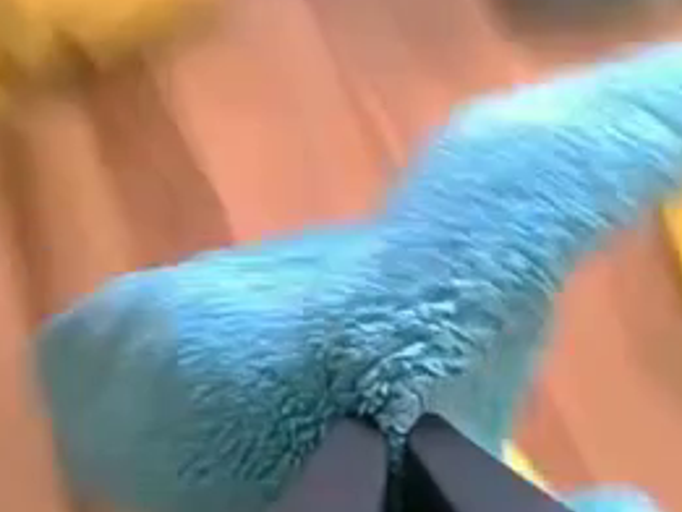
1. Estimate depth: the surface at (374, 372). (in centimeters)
The surface at (374, 372) has a depth from the camera of 11.0 centimeters.
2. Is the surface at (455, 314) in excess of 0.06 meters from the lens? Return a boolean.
True
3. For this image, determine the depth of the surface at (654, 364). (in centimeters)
The depth of the surface at (654, 364) is 30.8 centimeters.
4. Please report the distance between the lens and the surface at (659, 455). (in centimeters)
The surface at (659, 455) has a depth from the camera of 29.2 centimeters.
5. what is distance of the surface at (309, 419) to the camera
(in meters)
From the viewpoint of this photo, the surface at (309, 419) is 0.115 meters away.
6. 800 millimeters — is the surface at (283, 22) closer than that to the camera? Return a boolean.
True
